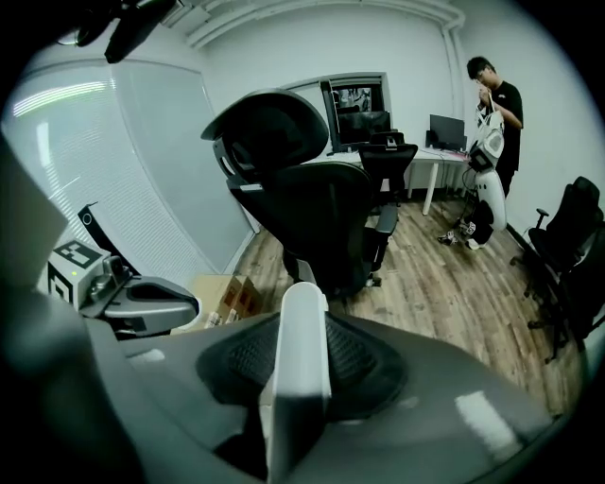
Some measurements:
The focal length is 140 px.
(1) how far away is the spot at pixel (218, 120) from the black office chair @ (311, 198)
Report lengths in cm.
Solution: ~24.5 centimeters
(2) Please tell me the depth of the spot at pixel (401, 274) as seen from the camera. Report lengths in cm.
Solution: ~104.9 centimeters
(3) camera to the monitor @ (361, 127) distance pls
Report lengths in cm.
Solution: ~132.9 centimeters
(4) Based on this photo, what's the distance between the spot at pixel (213, 154) and the monitor @ (361, 127)? Report lengths in cm.
Solution: ~177.4 centimeters
(5) Estimate depth: the spot at pixel (213, 154). Report lengths in cm.
Solution: ~136.7 centimeters
